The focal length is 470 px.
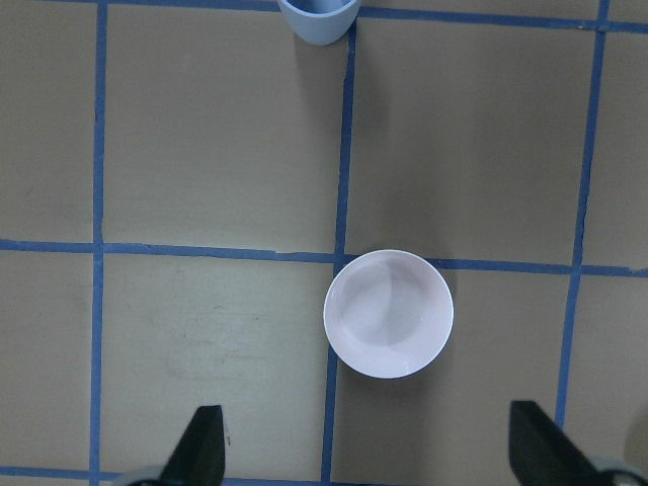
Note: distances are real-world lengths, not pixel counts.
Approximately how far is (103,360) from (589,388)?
0.499 meters

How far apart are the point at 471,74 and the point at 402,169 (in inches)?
4.50

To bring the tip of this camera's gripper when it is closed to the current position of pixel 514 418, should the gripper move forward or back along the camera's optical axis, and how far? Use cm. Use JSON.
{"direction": "back", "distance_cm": 2.0}

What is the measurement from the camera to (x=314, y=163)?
46.2 cm

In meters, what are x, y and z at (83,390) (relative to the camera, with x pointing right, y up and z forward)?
(-0.243, -0.146, 0.469)

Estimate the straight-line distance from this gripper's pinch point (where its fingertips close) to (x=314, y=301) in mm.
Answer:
313

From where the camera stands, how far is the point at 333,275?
471 mm

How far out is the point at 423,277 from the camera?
452 millimetres

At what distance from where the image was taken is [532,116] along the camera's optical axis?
0.466 metres

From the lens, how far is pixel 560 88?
1.526 feet

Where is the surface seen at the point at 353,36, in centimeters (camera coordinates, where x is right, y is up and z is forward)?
(2.6, 20.1, 45.3)

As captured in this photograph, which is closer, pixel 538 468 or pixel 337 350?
pixel 538 468

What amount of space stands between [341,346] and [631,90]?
1.270 ft

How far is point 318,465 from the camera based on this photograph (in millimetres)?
483

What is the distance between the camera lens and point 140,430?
1.557 feet

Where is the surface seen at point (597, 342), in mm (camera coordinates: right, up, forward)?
(281, -102, 487)

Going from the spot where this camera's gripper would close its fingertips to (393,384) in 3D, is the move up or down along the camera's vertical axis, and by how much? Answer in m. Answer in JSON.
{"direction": "down", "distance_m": 0.085}

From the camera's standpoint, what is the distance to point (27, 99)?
1.463 feet

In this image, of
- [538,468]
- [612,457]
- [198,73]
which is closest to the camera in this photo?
[538,468]

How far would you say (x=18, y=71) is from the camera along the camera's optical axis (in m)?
0.444

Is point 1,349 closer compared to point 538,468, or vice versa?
point 538,468

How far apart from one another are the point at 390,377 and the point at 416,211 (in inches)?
6.58

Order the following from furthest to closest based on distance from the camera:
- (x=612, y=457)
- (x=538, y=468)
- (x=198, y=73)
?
(x=612, y=457) > (x=198, y=73) > (x=538, y=468)

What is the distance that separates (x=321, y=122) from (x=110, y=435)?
379mm

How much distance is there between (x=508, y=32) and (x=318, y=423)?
433 mm

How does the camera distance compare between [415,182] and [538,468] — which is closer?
[538,468]

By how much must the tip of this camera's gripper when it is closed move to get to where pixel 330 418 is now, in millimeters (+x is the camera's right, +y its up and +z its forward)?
(-8, -120, 320)
